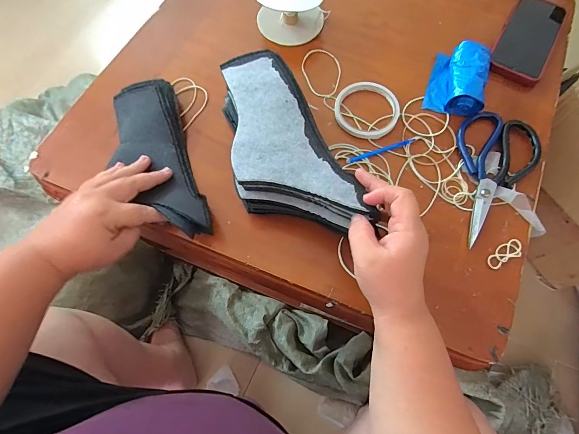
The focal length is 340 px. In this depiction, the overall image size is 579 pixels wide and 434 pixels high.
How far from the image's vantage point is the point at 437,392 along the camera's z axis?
0.265m

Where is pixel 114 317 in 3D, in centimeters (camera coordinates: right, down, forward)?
(-31.3, 18.3, 65.1)

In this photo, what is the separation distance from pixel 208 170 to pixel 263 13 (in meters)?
0.284

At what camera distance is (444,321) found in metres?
0.358

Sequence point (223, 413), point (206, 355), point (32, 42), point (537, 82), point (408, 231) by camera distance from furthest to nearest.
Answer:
point (32, 42) > point (206, 355) > point (537, 82) > point (223, 413) > point (408, 231)

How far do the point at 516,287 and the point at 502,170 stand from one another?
0.149 metres

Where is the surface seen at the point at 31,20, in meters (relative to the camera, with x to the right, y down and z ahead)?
(-0.857, -0.661, 1.233)

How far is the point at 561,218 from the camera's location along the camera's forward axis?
0.611 m

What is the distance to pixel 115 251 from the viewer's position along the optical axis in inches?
14.64

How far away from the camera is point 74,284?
0.616 m

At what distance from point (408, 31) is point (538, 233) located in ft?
1.171

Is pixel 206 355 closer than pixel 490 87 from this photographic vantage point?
No

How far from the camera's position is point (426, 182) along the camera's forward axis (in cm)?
41.6

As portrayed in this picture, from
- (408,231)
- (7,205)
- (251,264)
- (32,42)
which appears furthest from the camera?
(32,42)

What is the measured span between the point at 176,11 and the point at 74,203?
0.348 metres

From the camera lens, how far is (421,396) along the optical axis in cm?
26.2

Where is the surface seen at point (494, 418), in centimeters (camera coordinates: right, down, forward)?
(35.4, 34.6, 54.0)

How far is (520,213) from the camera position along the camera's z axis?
1.281 feet

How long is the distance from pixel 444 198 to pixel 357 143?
0.134 m

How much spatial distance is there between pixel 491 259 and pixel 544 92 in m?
0.272

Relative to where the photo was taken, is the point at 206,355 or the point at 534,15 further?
the point at 206,355

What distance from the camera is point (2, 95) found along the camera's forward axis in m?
1.065

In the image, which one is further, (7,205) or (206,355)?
(206,355)
